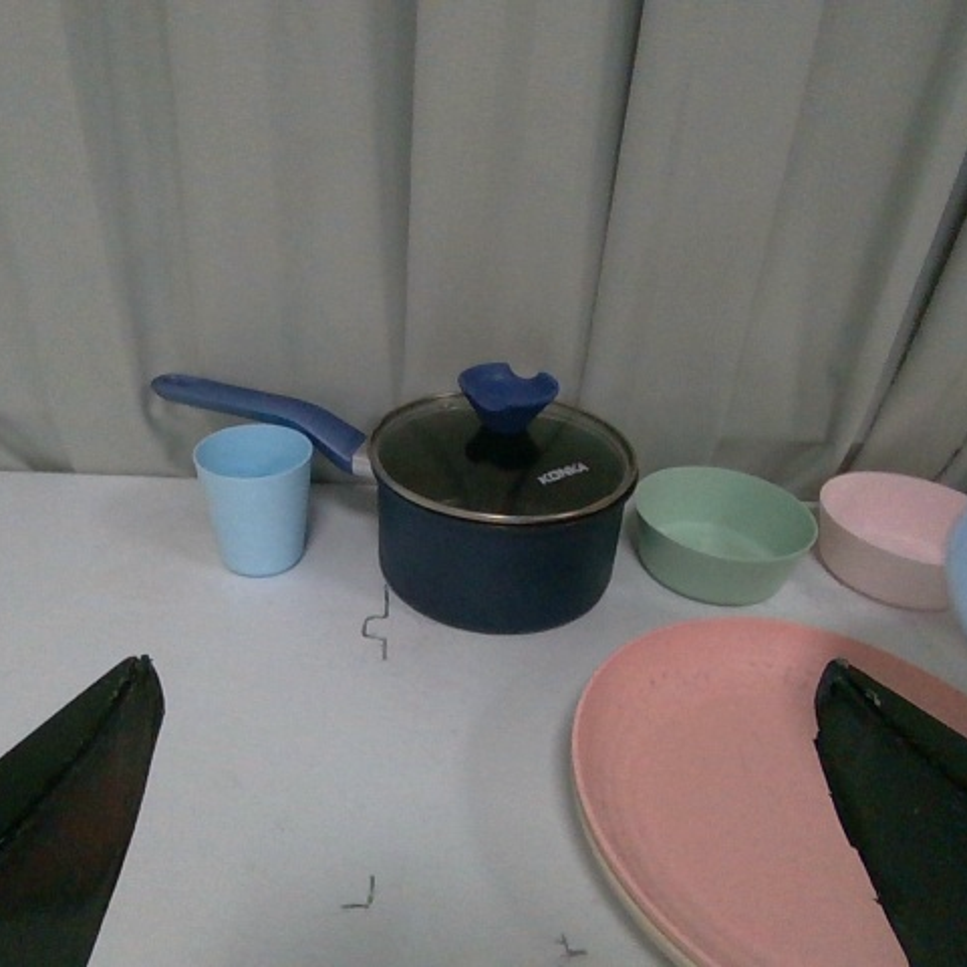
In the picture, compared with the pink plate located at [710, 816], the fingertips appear higher.
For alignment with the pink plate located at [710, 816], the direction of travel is right.
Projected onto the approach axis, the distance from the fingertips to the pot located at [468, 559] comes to 31.4 centimetres.
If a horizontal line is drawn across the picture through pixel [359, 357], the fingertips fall below it.
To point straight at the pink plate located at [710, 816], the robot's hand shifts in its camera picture down.
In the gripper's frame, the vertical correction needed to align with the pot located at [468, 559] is 19.9 centimetres down.
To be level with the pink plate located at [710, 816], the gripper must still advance 17.5 centimetres.
